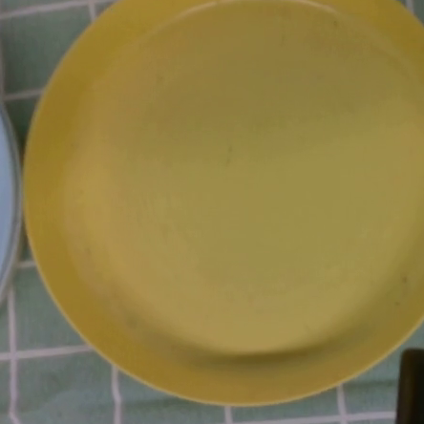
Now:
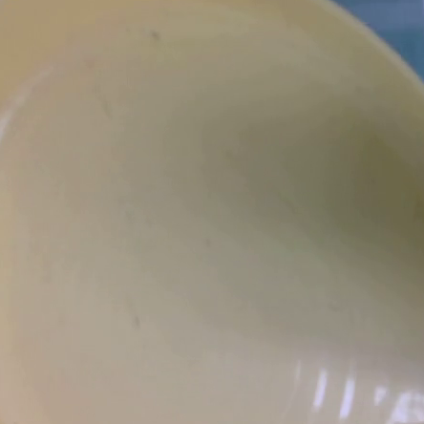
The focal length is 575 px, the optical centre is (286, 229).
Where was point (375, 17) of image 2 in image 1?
out of view
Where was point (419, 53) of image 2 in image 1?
out of view
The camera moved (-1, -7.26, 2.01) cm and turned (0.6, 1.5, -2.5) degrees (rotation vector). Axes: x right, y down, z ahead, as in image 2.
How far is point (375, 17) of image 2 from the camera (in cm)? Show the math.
Match in image 1: out of view, so can't triangulate
Estimated depth ≈ 24.4 cm
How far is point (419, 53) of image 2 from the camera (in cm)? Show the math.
Match in image 1: out of view, so can't triangulate
Estimated depth ≈ 24.4 cm
